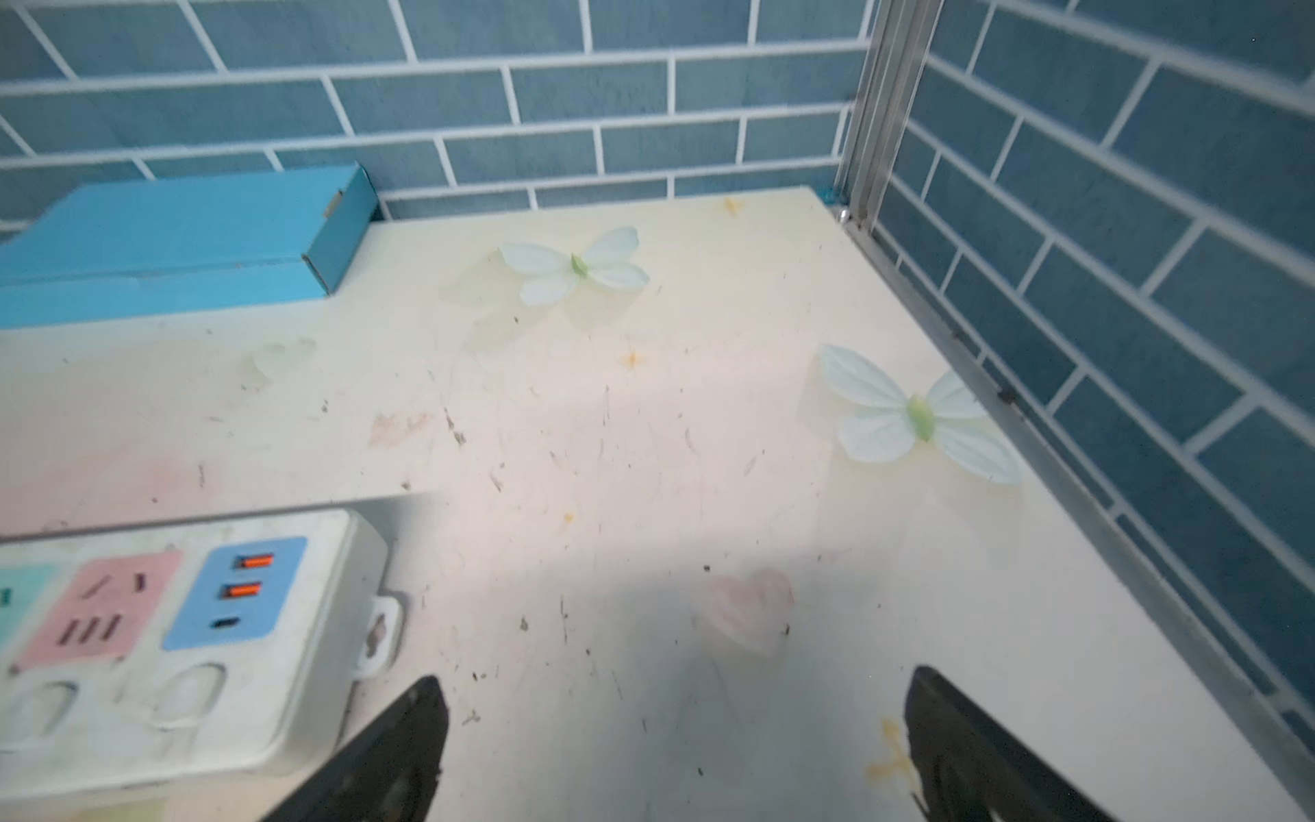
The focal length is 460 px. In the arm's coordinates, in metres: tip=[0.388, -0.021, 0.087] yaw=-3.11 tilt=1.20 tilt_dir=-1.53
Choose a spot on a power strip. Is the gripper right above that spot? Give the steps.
Power strip: pixel (185, 657)
Where the gripper would land: (668, 762)
Offset right in the picture ≈ -0.153 m
Offset up in the picture ≈ 0.019 m
Picture right, in the arm's axes = (cos(yaw), sin(yaw)) = (cos(-3.11), sin(-3.11)) = (-1.000, -0.032)
Picture up, in the arm's axes = (-sin(yaw), cos(yaw)) = (0.032, -1.000)
Move = offset right × picture right + offset up × picture up = -0.153 × (-1.000, -0.032) + 0.019 × (0.032, -1.000) = (0.154, -0.014) m
New position = tip + move = (0.388, -0.021) + (0.154, -0.014) = (0.542, -0.035) m
Length of the move = √(0.154² + (-0.014)²) = 0.155 m
Lined up (within 0.02 m)? 0.155 ≥ 0.02, so no
